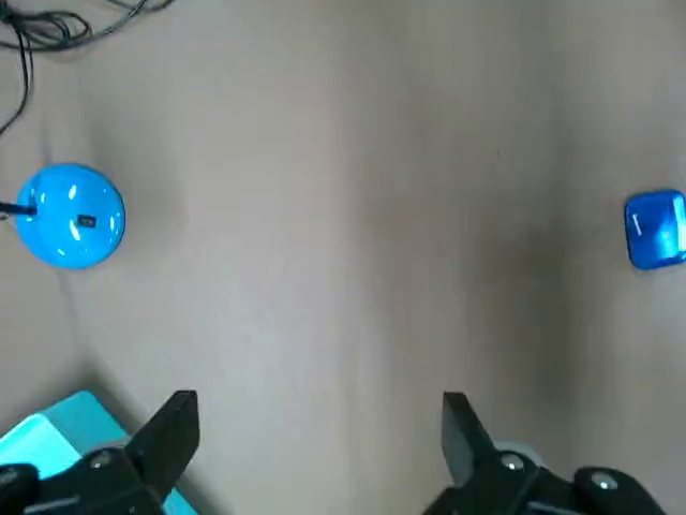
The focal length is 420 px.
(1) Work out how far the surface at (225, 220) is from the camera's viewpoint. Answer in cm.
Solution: about 57.9 cm
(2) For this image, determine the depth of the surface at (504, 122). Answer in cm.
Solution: about 58.7 cm
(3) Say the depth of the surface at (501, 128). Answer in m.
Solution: about 0.588 m
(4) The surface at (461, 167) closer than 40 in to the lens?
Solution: yes
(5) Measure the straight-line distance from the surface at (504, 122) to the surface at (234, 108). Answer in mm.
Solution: about 379 mm
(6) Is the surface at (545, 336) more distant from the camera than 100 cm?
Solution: no
